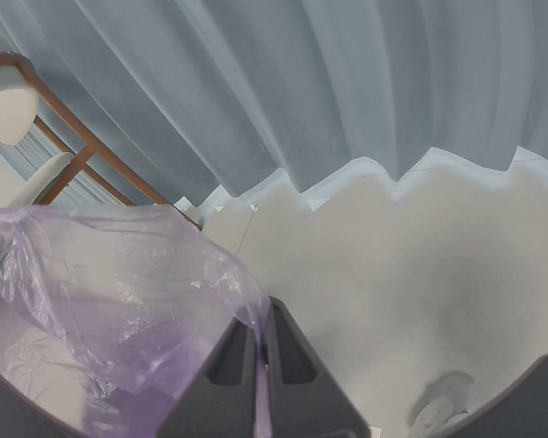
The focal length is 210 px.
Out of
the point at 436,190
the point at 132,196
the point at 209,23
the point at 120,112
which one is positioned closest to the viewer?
the point at 209,23

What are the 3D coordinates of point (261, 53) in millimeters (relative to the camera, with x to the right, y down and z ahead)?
(-17, -253, 258)

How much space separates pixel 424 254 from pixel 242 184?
0.441 meters

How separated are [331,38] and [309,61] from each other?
0.053 meters

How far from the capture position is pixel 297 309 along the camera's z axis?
0.353 metres

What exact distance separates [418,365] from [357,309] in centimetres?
12.6

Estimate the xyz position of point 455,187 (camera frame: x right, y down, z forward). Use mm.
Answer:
(347, -53, 318)

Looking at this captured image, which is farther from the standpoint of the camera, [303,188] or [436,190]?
[303,188]

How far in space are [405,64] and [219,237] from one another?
545 millimetres

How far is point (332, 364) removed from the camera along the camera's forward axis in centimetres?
27.8

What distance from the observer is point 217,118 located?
412 millimetres

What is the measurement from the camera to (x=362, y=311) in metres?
0.302

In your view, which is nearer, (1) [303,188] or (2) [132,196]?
(1) [303,188]

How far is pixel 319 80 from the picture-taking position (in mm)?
312

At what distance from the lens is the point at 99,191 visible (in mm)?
918

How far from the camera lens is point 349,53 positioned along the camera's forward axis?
240 millimetres

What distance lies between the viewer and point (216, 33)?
0.712 ft

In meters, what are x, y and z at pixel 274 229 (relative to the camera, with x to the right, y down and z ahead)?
(0.000, 0.026, 0.483)

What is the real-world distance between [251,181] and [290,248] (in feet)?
0.715

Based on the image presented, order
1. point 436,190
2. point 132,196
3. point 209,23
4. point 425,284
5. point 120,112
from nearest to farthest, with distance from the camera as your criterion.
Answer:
1. point 209,23
2. point 425,284
3. point 436,190
4. point 120,112
5. point 132,196

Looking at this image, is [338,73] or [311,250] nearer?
[338,73]

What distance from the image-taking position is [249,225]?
0.528m

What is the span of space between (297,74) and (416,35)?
192mm
